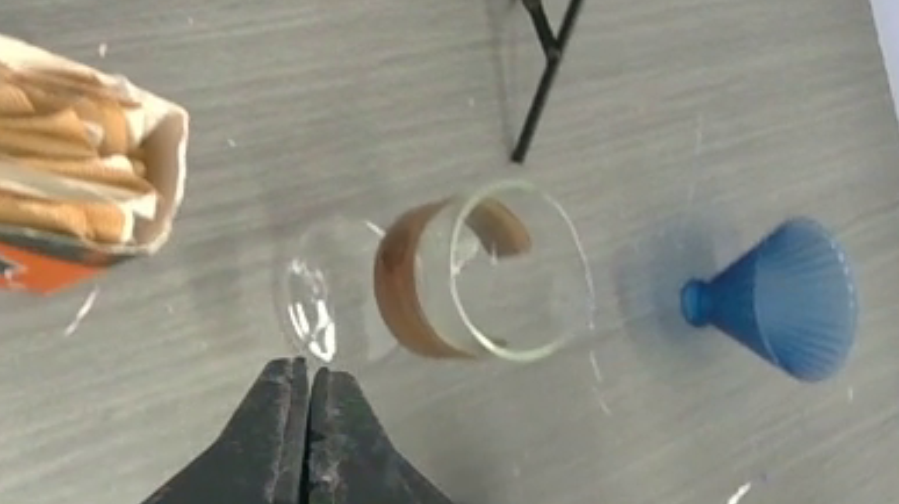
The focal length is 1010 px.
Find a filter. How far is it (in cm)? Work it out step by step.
Location: (774, 298)
Endpoints: (751, 349), (816, 223)
Apparent span = √((816 - 751)² + (349 - 223)²) = 142 px
Physical span ≈ 8.7 cm
Distance from the camera = focal length · physical span / apparent span = 1010 · 8.7 / 142 = 61.9 cm
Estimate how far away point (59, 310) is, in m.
0.45
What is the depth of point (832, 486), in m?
0.70
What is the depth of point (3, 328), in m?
0.43
